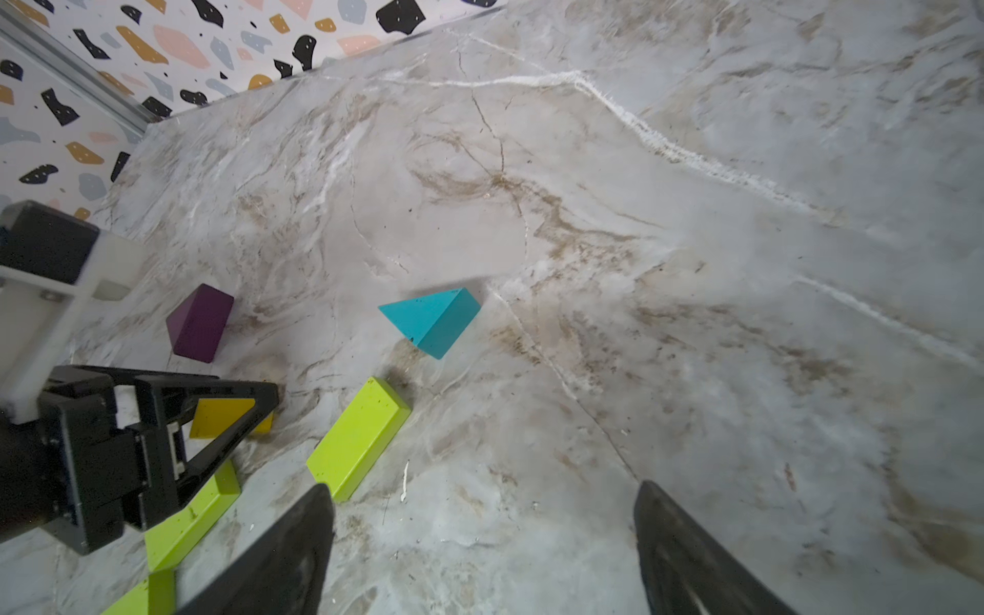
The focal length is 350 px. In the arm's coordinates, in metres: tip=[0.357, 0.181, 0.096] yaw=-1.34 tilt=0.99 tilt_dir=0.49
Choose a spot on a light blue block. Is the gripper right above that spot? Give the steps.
Light blue block: at (432, 319)
Spot straight below the gripper: (548, 500)
Gap right in the image: about -0.052 m
Gap up in the image: about 0.083 m
Image right, in the arm's axes = (cos(yaw), sin(yaw)) = (cos(-1.34), sin(-1.34)) = (0.229, -0.973)
Image up, in the arm's axes = (-sin(yaw), cos(yaw)) = (0.973, 0.229)
Move = gap right * image right + gap up * image up = -0.052 * (0.229, -0.973) + 0.083 * (0.973, 0.229) = (0.069, 0.070) m
Goal = tip + move = (0.357, 0.181) + (0.069, 0.070) = (0.426, 0.251) m
Distance to move = sqrt(0.069^2 + 0.070^2) = 0.098 m
Lined up (within 0.02 m)? 0.098 >= 0.02, so no
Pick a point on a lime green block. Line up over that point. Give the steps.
Lime green block: at (364, 430)
Spot straight below the gripper: (548, 500)
Gap right in the image: about -0.099 m
Gap up in the image: about 0.032 m
Image right, in the arm's axes = (cos(yaw), sin(yaw)) = (cos(-1.34), sin(-1.34)) = (0.229, -0.973)
Image up, in the arm's axes = (-sin(yaw), cos(yaw)) = (0.973, 0.229)
Move = gap right * image right + gap up * image up = -0.099 * (0.229, -0.973) + 0.032 * (0.973, 0.229) = (0.008, 0.104) m
Goal = tip + move = (0.357, 0.181) + (0.008, 0.104) = (0.365, 0.285) m
Distance to move = sqrt(0.008^2 + 0.104^2) = 0.104 m
Lined up before moving (within 0.02 m)? 0.104 >= 0.02, so no
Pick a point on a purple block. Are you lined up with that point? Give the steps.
Purple block: at (196, 321)
Spot straight below the gripper: (548, 500)
Gap right in the image: about -0.273 m
Gap up in the image: about 0.115 m
Image right, in the arm's axes = (cos(yaw), sin(yaw)) = (cos(-1.34), sin(-1.34)) = (0.229, -0.973)
Image up, in the arm's axes = (-sin(yaw), cos(yaw)) = (0.973, 0.229)
Move = gap right * image right + gap up * image up = -0.273 * (0.229, -0.973) + 0.115 * (0.973, 0.229) = (0.049, 0.292) m
Goal = tip + move = (0.357, 0.181) + (0.049, 0.292) = (0.406, 0.473) m
Distance to move = sqrt(0.049^2 + 0.292^2) = 0.296 m
Lined up (within 0.02 m)? 0.296 >= 0.02, so no
